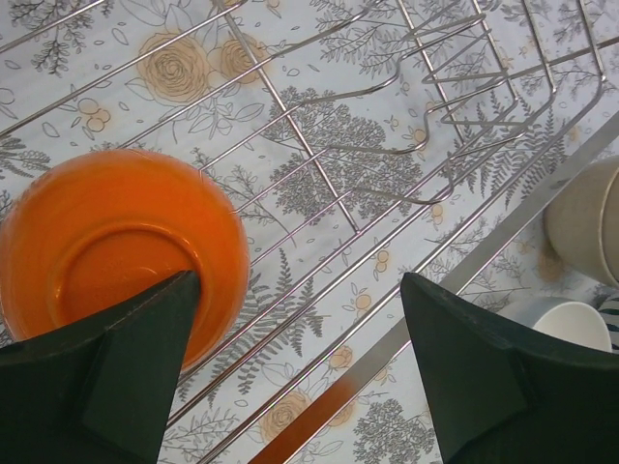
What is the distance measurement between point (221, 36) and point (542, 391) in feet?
0.77

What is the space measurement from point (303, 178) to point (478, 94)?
0.17 meters

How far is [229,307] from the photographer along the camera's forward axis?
0.16 meters

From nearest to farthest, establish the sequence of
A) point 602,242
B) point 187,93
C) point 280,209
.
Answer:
point 187,93
point 280,209
point 602,242

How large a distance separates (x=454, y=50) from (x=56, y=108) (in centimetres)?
27.6

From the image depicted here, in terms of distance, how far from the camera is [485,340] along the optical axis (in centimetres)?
8.3

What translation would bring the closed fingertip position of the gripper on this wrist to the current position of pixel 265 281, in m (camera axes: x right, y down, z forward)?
(-0.023, 0.012, 0.100)

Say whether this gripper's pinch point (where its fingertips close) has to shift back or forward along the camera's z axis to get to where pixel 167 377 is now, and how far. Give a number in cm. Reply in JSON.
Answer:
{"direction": "back", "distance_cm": 2.9}

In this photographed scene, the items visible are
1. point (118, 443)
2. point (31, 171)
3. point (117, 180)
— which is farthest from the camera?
point (31, 171)

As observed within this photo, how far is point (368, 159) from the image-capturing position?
10.68 inches

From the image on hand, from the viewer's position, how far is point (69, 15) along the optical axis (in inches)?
7.56

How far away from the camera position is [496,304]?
0.34 m

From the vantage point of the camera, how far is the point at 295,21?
0.24 meters

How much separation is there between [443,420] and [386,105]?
222 mm

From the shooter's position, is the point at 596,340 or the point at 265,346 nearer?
the point at 265,346

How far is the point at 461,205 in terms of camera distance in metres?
0.31

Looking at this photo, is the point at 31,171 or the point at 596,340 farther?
the point at 596,340

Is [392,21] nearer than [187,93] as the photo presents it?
No

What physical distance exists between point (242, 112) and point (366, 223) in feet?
0.38

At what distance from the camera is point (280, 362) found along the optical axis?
0.26m

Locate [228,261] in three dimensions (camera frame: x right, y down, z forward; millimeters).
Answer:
(-30, 11, 155)

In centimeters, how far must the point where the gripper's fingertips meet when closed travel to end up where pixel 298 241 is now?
10.7

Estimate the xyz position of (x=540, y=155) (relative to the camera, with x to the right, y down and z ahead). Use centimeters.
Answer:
(21.5, -7.2, 33.8)

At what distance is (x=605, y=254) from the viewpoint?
285 millimetres

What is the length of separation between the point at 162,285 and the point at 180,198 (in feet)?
0.11

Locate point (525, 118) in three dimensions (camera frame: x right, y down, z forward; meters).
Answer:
(0.197, -0.103, 0.330)

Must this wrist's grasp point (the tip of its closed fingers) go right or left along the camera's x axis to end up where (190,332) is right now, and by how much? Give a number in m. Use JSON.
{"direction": "left", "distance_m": 0.042}
